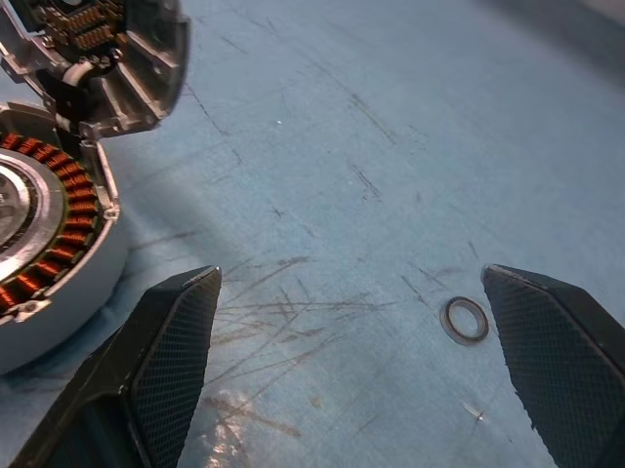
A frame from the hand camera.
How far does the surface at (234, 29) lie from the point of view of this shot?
25.7 centimetres from the camera.
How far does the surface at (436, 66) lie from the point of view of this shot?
28.7 centimetres from the camera.
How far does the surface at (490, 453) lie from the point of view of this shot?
13.4 centimetres from the camera.
